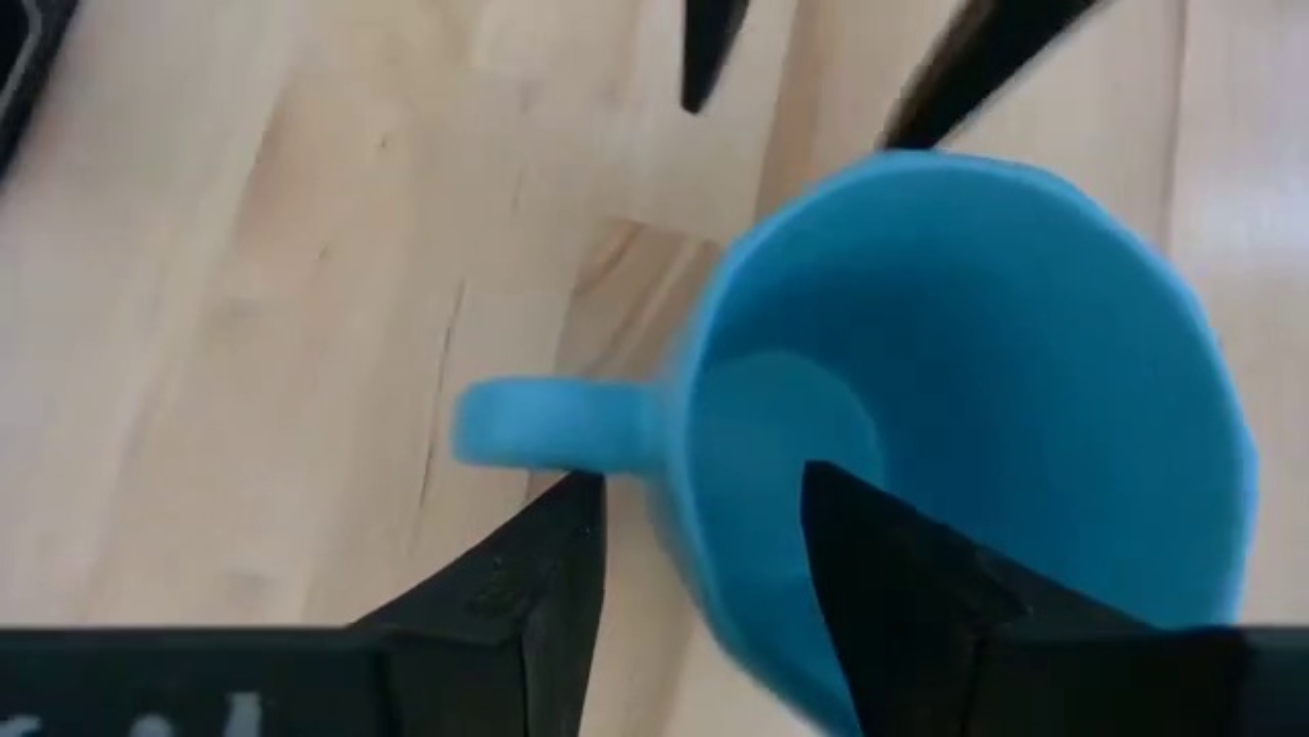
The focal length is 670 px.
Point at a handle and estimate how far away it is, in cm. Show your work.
Position in the image: (543, 426)
Edges: (555, 469), (560, 377)
Size in the image = √((560 - 555)² + (469 - 377)²) = 92 px
Physical size ≈ 1.4 cm
Depth = focal length × physical size / size in the image = 670 × 1.4 / 92 = 10.2 cm
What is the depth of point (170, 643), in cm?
3.5
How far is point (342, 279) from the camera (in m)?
0.176
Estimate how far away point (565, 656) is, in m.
0.077
